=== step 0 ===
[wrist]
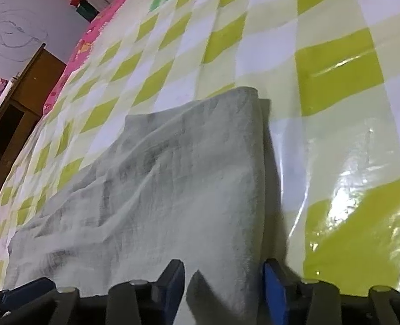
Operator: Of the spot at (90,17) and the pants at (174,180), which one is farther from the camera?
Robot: The spot at (90,17).
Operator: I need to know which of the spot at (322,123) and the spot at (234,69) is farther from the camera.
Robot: The spot at (234,69).
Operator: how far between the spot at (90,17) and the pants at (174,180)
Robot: 2.617 m.
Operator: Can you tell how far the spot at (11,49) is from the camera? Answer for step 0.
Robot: 1.903 m.
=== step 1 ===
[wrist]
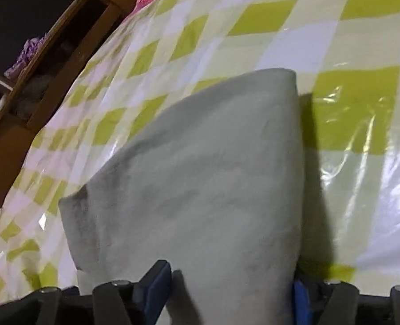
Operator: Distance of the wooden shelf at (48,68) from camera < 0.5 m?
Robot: No.
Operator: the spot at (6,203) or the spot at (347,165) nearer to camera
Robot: The spot at (347,165).
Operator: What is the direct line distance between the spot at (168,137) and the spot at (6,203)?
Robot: 0.700 m.
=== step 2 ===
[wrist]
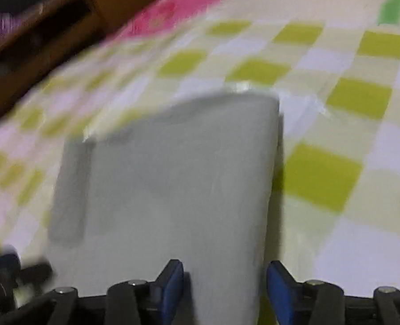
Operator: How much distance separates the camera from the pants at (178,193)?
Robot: 0.203 m.
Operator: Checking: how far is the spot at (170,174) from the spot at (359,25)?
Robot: 0.337 m.
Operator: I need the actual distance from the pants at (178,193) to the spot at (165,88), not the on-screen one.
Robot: 0.214 m.
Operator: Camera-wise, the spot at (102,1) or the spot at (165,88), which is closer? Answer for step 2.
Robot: The spot at (165,88).
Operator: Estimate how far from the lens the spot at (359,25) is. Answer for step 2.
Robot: 0.379 m.
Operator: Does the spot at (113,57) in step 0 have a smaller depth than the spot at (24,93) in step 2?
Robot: Yes.
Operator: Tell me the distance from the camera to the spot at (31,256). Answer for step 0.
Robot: 0.327 m.
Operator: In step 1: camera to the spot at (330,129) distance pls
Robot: 0.163 m.
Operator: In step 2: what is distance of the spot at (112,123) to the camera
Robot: 0.395 m.
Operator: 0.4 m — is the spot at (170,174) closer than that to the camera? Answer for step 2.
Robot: Yes.
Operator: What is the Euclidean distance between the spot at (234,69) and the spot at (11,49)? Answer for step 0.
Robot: 2.221 m.
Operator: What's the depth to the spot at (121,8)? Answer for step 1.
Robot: 1.323 m.
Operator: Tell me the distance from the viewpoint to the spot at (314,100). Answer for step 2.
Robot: 0.293 m.
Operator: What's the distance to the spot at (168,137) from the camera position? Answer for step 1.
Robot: 0.196 m.
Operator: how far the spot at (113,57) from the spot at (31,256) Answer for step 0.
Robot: 0.407 m.
